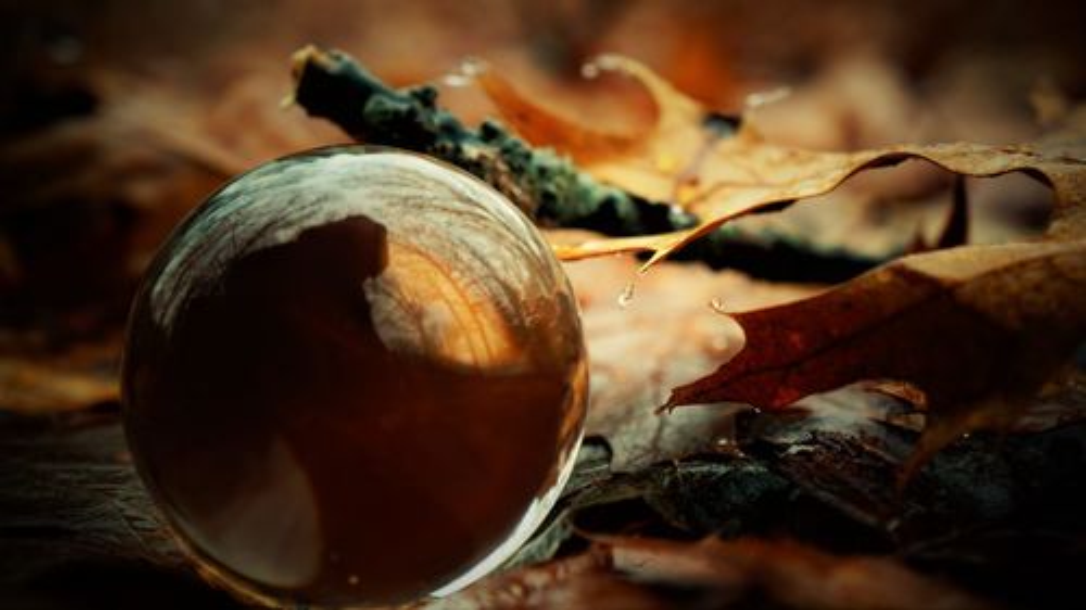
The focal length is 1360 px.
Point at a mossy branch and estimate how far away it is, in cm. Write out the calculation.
Position in the image: (537, 172)
Opposite edges: (294, 72), (850, 276)
Apparent size = √((850 − 294)² + (276 − 72)²) = 592 px
Actual size ≈ 9.0 cm
Depth = focal length × actual size / apparent size = 1360 × 9.0 / 592 = 20.7 cm
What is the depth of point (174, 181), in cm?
30.7
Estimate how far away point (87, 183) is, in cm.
30.6
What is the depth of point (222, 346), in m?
0.15
